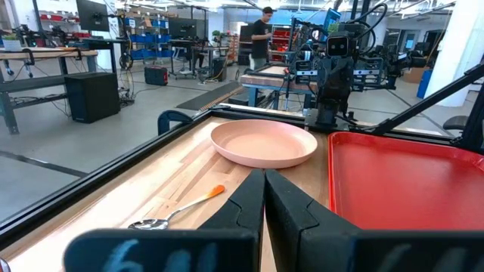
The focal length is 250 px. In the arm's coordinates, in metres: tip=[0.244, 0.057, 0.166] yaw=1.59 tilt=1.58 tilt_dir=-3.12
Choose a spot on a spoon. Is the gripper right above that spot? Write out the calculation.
Spoon: at (148, 224)
Where the gripper would land: below the image
Offset right in the image: about -0.137 m
Offset up in the image: about 0.188 m
Image right, in the arm's axes = (cos(yaw), sin(yaw)) = (cos(1.59), sin(1.59)) = (-0.019, 1.000)
Image up, in the arm's axes = (-sin(yaw), cos(yaw)) = (-1.000, -0.019)
Move = offset right * image right + offset up * image up = -0.137 * (-0.019, 1.000) + 0.188 * (-1.000, -0.019) = (-0.185, -0.141) m
New position = tip + move = (0.244, 0.057) + (-0.185, -0.141) = (0.059, -0.084) m
Length of the move = sqrt((-0.185)^2 + (-0.141)^2) = 0.233 m
Lined up (within 0.02 m)? 0.233 >= 0.02, so no
